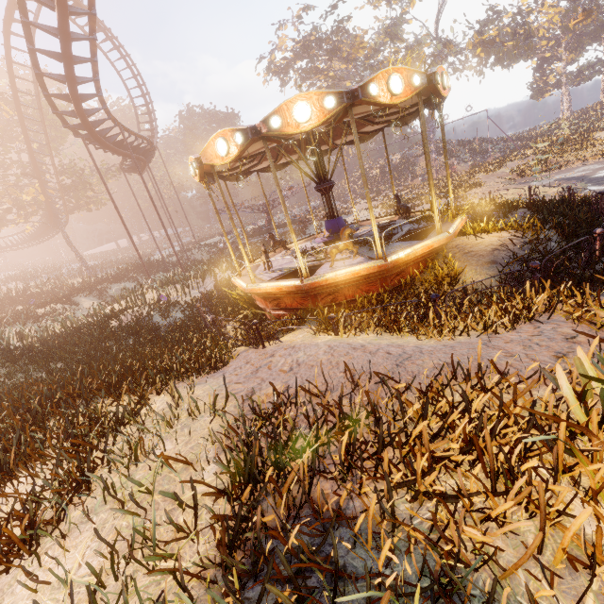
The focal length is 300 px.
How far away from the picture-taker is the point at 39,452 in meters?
3.75

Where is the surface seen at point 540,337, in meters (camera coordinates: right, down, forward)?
(3.38, 0.50, 4.28)

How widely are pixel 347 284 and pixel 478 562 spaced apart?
6.32 meters

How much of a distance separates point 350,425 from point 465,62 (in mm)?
73496

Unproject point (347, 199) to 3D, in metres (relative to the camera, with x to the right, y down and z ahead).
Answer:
(7.45, -16.66, 49.12)

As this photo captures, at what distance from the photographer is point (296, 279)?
26.2 ft

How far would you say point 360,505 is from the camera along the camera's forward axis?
2.28 meters

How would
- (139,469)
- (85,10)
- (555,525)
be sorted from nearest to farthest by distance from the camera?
(555,525)
(139,469)
(85,10)

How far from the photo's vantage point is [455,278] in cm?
714

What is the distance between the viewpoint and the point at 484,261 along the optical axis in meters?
7.30

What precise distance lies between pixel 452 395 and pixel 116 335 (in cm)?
1197

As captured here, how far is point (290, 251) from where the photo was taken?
502 inches

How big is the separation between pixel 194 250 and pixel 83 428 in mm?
32964

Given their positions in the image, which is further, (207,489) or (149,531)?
(207,489)

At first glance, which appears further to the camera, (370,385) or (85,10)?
(85,10)

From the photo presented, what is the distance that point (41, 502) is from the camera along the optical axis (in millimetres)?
2865

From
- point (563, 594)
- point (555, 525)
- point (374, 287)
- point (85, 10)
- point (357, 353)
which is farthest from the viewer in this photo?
point (85, 10)

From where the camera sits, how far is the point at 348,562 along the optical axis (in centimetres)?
193

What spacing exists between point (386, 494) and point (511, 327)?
3.93 meters

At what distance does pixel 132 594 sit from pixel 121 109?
97.4 meters

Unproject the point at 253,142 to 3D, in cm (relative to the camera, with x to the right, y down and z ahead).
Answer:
(-106, -349, 658)

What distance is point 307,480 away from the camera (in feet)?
8.13

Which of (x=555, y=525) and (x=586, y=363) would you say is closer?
(x=555, y=525)
